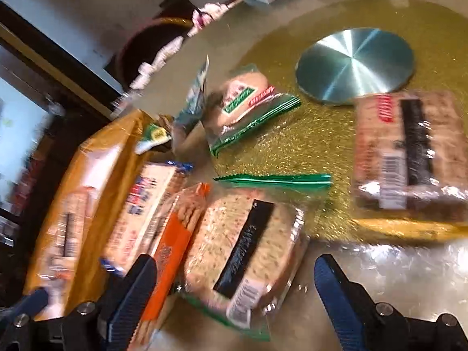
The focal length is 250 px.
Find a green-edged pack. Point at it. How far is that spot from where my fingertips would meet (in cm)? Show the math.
Where the fingertips would meet: pixel (235, 262), depth ≈ 12.9 cm
Green-edged pack: pixel (244, 250), depth ≈ 13.2 cm
Ahead = object depth - fingertip depth = 13.2 - 12.9 = 0.3 cm
Right of the fingertips ≈ 0.5 cm
Down from the fingertips ≈ -0.5 cm
Total distance = √(ahead² + right² + down²) = √(0.3² + 0.5² + (-0.5)²) = 0.8 cm
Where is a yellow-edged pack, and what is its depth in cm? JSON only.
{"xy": [410, 153], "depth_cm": 10.0}
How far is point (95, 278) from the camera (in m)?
0.22
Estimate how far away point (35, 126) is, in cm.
110.2
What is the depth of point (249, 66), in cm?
24.4
